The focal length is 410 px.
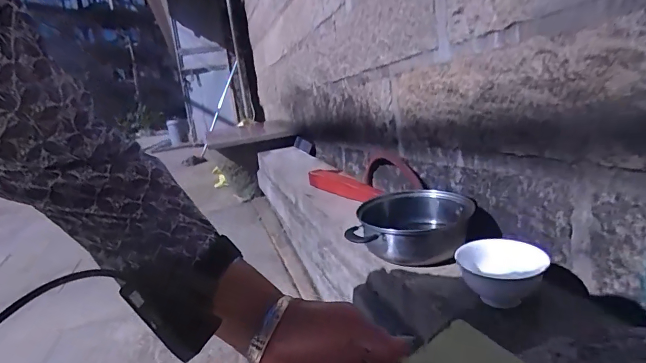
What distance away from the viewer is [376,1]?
107.1 centimetres

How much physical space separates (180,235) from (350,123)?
1.24 m

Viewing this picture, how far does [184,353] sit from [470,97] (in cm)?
73.1

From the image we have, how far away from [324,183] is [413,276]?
591 mm

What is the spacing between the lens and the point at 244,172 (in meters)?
2.13

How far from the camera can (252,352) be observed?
1.036 ft

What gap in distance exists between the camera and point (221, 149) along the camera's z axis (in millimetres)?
2104

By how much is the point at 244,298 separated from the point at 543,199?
576mm

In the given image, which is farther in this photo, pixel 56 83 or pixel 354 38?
pixel 354 38

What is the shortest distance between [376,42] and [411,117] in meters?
0.24

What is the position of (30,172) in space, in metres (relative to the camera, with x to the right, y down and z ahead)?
(-0.191, -0.006, 0.266)

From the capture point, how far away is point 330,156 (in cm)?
179.2

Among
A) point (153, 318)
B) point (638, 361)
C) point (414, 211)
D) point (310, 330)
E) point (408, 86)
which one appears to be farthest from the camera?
point (408, 86)

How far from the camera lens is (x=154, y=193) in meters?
0.32

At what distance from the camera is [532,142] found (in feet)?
2.31

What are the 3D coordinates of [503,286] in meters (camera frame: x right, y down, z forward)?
(0.251, 0.146, 0.567)

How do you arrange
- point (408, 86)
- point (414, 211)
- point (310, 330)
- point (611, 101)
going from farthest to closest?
point (408, 86) → point (414, 211) → point (611, 101) → point (310, 330)

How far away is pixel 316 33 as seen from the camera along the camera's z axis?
1.61 m

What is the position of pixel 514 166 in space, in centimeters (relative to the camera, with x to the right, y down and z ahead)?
(35.6, -2.8, 75.6)

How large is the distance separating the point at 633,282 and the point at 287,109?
190.9cm

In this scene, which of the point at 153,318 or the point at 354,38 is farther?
the point at 354,38

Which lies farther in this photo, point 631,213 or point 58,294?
point 58,294

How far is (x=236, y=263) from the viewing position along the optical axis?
0.34m
